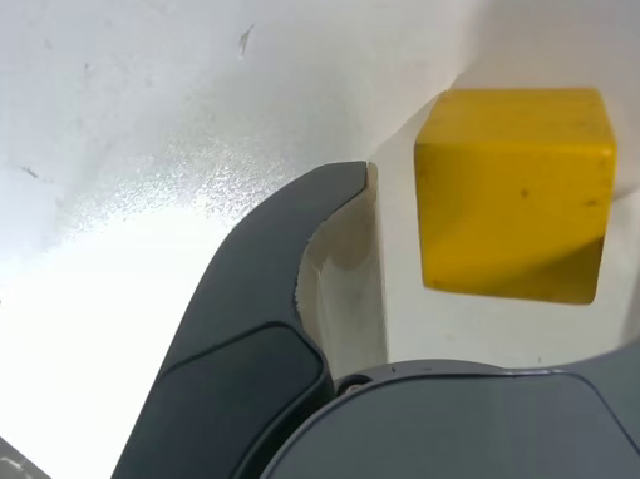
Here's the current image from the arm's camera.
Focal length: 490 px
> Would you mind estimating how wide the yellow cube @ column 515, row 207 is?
1.5 inches
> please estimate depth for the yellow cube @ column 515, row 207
3.9 inches
